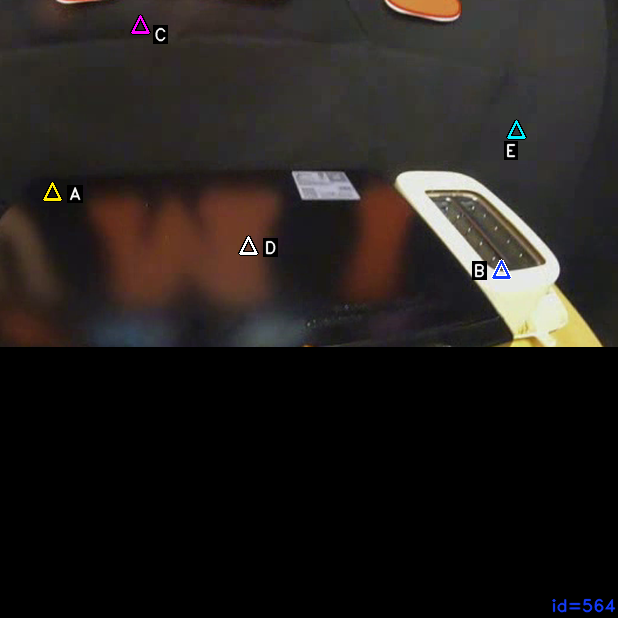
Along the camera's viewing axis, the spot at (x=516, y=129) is 74.4 centimetres out.
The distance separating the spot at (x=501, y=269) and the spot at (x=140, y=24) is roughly 56.0 centimetres.
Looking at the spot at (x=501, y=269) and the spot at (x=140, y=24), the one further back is the spot at (x=140, y=24).
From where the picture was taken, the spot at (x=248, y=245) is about 21.5 centimetres away.
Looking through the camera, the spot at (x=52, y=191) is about 23.9 centimetres away.
